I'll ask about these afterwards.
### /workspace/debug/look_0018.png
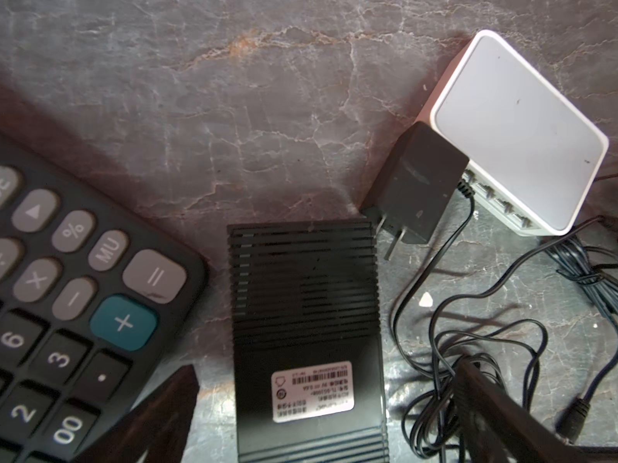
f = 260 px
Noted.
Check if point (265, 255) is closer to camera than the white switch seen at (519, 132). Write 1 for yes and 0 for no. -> 1
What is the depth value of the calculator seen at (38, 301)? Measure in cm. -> approx. 11.0 cm
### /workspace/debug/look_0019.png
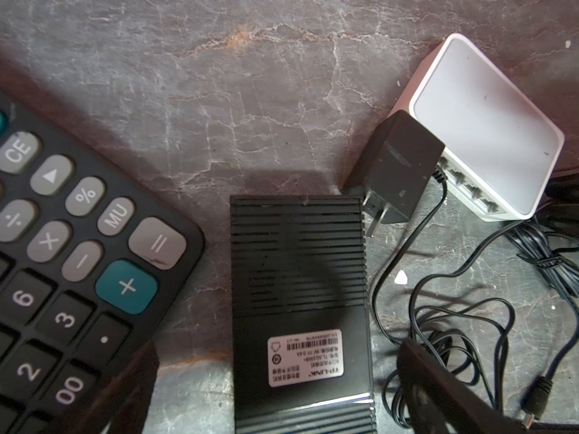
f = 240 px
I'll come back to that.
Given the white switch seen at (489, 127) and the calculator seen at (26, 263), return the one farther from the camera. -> the white switch
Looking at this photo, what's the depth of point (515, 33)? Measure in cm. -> approx. 20.1 cm
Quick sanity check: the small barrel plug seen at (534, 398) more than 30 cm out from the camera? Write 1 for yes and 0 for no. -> 0
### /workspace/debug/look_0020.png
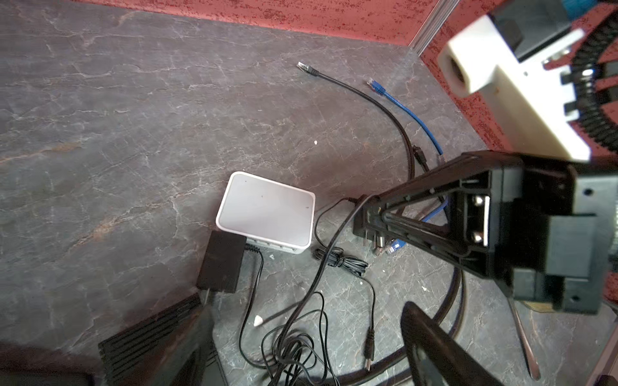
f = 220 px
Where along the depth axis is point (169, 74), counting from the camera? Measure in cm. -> approx. 31.4 cm
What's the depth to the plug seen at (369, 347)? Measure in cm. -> approx. 23.1 cm
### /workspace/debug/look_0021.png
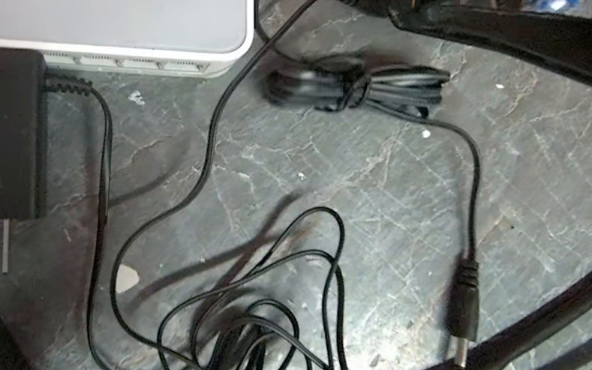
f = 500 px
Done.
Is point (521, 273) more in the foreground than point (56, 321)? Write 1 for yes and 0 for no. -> 0
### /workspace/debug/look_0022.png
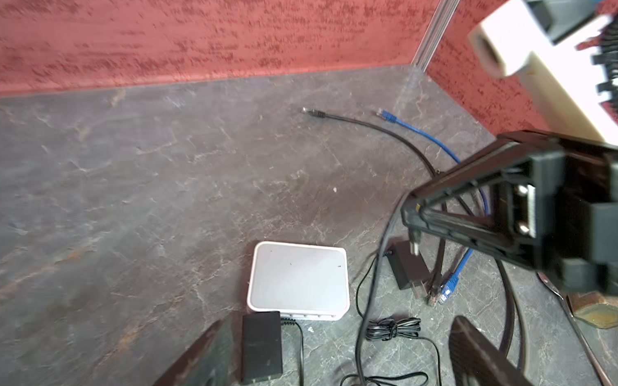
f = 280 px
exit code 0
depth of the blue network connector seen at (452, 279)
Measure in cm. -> approx. 34.5 cm
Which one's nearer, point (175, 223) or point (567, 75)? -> point (567, 75)
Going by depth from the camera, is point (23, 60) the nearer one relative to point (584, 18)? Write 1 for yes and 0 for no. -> 0
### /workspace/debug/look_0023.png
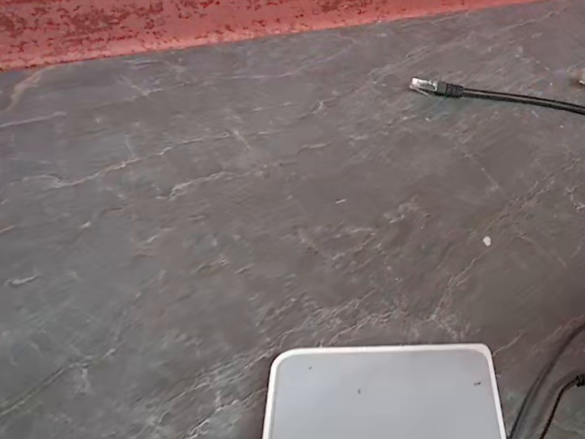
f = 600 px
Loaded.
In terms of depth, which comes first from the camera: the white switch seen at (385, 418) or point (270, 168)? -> the white switch seen at (385, 418)
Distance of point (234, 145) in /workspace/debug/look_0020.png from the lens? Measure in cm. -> approx. 29.5 cm
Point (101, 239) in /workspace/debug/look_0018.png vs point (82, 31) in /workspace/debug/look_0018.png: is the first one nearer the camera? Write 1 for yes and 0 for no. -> 1
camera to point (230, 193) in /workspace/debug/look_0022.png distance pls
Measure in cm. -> approx. 37.5 cm
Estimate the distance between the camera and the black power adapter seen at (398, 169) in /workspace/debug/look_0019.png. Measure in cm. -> approx. 13.4 cm
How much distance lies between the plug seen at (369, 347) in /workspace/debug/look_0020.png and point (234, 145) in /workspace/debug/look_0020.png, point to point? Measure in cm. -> approx. 27.7 cm
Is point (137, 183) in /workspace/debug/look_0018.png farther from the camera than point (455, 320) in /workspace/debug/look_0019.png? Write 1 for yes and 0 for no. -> 0
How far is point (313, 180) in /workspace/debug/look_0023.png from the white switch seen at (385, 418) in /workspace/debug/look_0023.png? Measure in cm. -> approx. 18.6 cm
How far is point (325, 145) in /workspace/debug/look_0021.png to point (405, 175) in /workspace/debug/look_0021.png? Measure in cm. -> approx. 3.3 cm
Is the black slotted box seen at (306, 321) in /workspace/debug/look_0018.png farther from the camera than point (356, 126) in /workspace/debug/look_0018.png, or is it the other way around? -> point (356, 126) in /workspace/debug/look_0018.png
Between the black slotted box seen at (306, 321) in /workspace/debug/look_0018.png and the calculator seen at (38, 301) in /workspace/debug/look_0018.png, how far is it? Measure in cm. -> approx. 10.6 cm
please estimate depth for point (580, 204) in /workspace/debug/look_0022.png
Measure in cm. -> approx. 11.5 cm
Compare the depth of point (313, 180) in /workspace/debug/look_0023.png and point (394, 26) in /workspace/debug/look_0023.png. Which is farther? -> point (394, 26) in /workspace/debug/look_0023.png
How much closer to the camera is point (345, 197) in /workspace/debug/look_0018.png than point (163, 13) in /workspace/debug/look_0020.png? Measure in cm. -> 21.9 cm
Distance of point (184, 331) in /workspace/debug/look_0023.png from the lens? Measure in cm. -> approx. 34.1 cm
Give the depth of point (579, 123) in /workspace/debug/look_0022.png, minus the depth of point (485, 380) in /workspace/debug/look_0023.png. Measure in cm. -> -15.0 cm
